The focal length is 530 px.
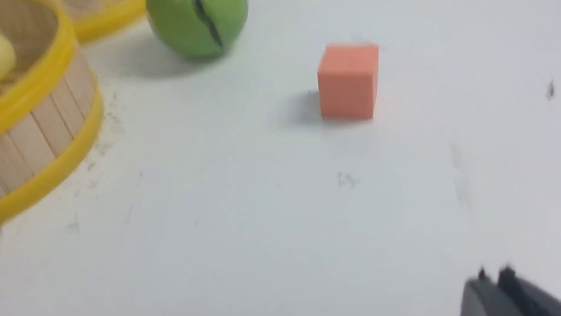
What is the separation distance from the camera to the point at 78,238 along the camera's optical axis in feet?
1.024

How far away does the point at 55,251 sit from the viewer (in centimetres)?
30.8

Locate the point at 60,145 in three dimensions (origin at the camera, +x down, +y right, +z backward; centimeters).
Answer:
(-0.8, -14.1, -34.3)

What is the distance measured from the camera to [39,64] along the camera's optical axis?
326 millimetres

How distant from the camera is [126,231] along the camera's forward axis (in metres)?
0.310

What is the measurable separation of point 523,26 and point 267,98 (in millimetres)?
197

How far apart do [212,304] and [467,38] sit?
27.5 cm

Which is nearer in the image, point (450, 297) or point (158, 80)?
point (450, 297)

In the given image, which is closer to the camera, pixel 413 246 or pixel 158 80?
pixel 413 246

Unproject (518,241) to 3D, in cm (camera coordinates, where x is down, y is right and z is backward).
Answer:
(4.2, 11.8, -26.1)

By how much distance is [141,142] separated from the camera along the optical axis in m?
0.373

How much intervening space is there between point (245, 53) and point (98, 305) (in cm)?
24.1

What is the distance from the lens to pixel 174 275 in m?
0.279

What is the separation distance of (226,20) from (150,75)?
0.084 meters

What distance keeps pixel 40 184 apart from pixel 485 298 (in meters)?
0.307

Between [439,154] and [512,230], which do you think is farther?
[439,154]

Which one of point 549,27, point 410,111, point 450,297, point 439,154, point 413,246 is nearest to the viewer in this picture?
point 450,297

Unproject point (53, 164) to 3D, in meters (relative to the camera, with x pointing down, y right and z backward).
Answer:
(0.004, -0.145, -0.342)

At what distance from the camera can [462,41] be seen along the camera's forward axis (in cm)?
40.0

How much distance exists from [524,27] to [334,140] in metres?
0.178

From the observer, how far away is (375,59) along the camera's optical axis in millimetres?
336

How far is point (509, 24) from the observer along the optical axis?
0.405 meters

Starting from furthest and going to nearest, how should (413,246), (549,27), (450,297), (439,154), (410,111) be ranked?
1. (549,27)
2. (410,111)
3. (439,154)
4. (413,246)
5. (450,297)
